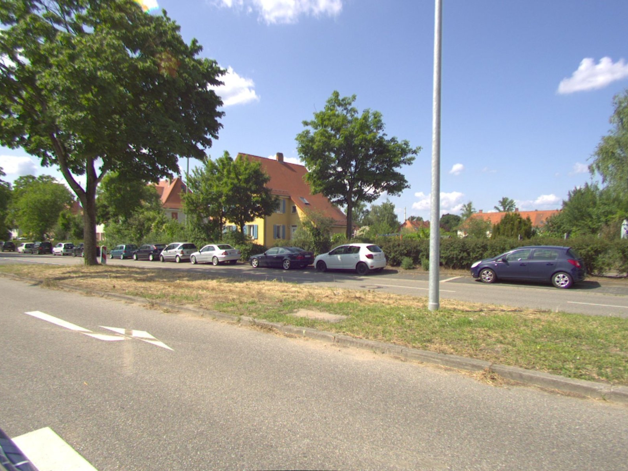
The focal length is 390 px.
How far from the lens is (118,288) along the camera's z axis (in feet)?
33.6

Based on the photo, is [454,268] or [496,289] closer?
[496,289]

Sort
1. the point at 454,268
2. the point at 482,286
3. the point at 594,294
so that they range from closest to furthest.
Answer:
the point at 594,294
the point at 482,286
the point at 454,268

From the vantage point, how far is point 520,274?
49.7 feet

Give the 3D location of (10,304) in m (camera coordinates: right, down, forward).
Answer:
(-6.78, 1.50, 8.49)

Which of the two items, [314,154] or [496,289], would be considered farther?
[314,154]

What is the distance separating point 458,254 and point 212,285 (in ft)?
42.5

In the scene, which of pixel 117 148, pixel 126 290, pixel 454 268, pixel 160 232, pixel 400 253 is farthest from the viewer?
pixel 160 232

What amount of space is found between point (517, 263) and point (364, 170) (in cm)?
1004

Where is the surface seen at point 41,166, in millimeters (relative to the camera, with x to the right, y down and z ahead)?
(-13977, -3442, 19524)

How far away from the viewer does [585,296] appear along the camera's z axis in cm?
1155

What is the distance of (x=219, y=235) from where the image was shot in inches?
1233

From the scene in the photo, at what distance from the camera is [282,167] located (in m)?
47.0

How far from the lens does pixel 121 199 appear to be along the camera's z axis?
4146cm

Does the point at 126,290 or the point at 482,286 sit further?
the point at 482,286

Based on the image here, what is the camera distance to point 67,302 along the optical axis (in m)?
8.63

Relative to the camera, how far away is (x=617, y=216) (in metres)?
23.1

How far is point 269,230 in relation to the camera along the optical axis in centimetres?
4101

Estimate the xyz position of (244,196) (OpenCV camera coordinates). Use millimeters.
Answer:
(-5626, -3073, 31382)

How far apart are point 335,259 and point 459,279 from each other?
632cm

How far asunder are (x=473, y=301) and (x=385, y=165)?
18.5 metres

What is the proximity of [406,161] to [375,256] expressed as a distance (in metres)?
6.17

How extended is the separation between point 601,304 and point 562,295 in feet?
6.38
